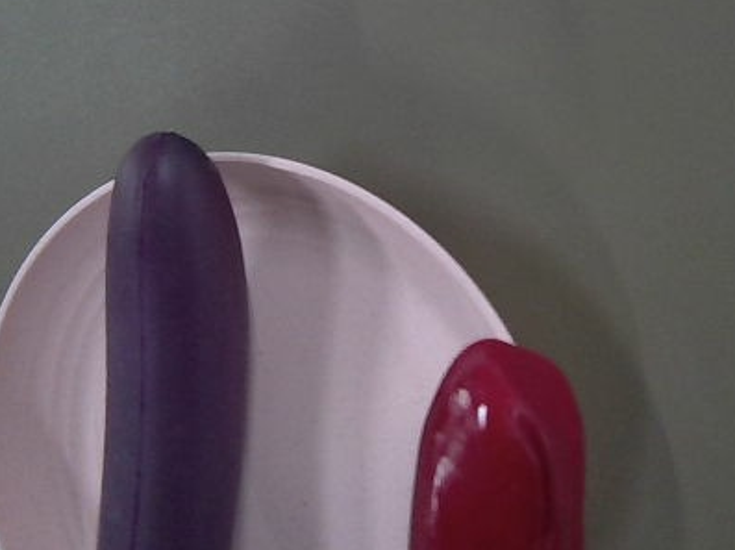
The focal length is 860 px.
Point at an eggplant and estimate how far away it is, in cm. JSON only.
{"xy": [174, 295], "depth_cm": 23.4}
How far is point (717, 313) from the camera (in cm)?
23.9
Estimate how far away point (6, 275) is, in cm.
32.3
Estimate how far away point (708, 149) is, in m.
0.238
